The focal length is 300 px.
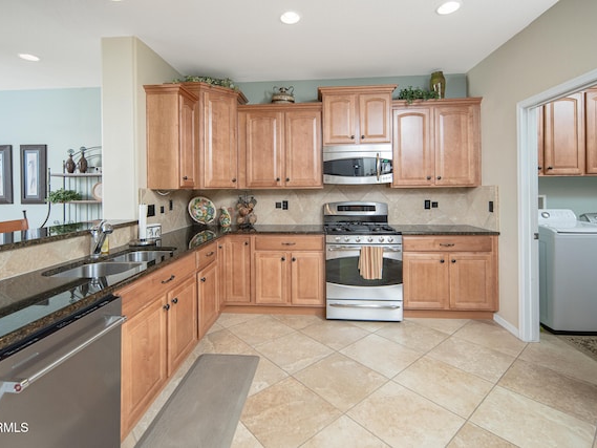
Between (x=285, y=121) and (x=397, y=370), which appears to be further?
(x=285, y=121)

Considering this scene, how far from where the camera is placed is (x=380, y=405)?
1.80 meters

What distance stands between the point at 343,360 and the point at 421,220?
2.03m

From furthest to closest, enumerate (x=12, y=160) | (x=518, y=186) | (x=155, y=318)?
(x=12, y=160), (x=518, y=186), (x=155, y=318)

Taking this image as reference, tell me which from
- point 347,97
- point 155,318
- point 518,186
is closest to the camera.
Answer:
point 155,318

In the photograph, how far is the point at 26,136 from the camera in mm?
3802

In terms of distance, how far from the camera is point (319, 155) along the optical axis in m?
3.30

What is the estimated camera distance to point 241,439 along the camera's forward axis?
1.53 metres

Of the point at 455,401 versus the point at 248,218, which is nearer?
the point at 455,401

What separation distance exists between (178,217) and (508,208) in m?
3.31

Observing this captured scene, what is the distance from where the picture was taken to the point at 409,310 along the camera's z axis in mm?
3115

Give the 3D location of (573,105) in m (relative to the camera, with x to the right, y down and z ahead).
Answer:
(2.60, -1.12, 2.91)

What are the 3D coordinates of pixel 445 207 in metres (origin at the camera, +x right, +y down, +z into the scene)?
(1.72, -0.20, 3.56)

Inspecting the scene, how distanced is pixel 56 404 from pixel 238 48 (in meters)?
2.88

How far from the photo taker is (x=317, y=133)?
130 inches

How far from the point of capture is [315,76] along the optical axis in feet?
11.3

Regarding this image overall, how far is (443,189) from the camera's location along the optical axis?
354cm

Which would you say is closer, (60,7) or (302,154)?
(60,7)

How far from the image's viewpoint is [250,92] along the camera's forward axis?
11.8ft

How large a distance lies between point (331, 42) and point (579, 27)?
173 centimetres

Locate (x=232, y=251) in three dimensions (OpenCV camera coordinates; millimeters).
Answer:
(-703, 287, 3122)

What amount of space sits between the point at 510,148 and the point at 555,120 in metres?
0.66

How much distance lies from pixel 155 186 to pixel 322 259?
5.73 ft
